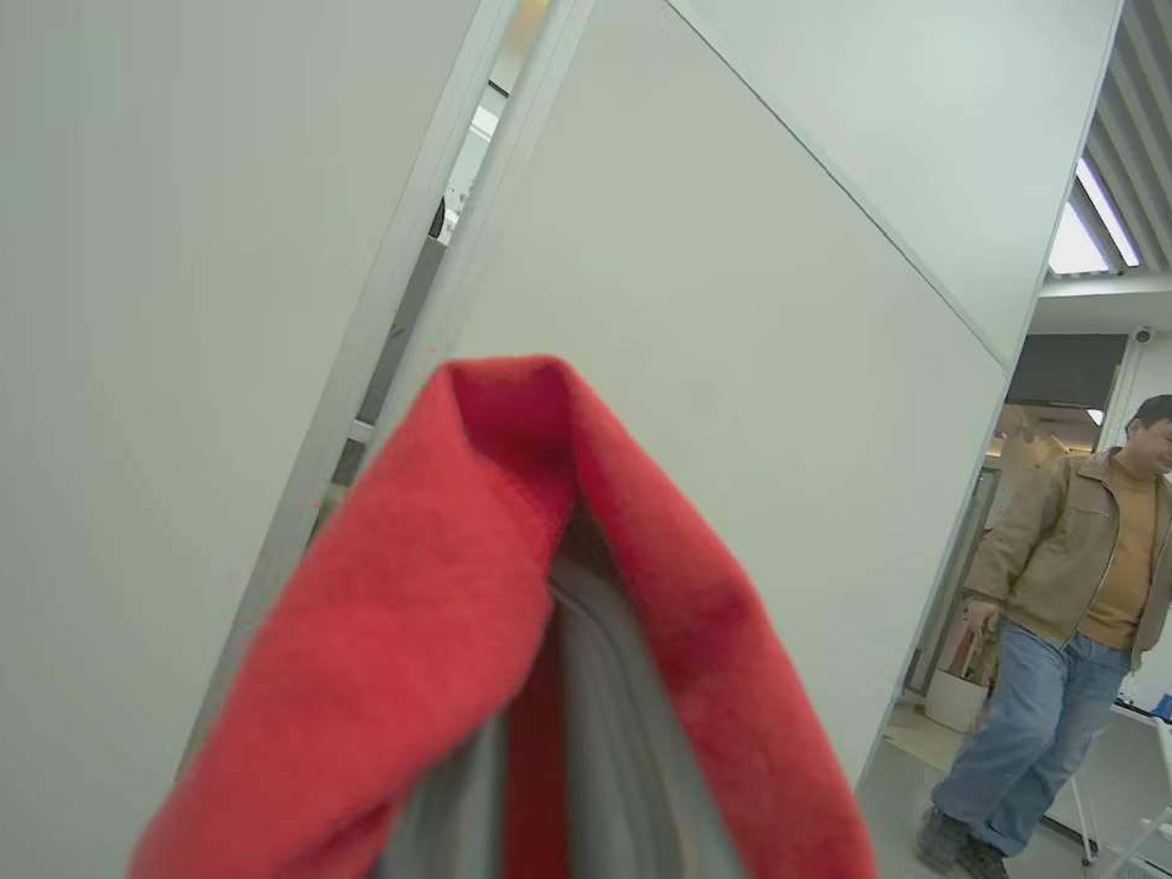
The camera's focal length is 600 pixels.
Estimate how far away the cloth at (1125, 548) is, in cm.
189.9
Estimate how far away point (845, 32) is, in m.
0.66
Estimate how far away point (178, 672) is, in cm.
45.4
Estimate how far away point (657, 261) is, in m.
0.59
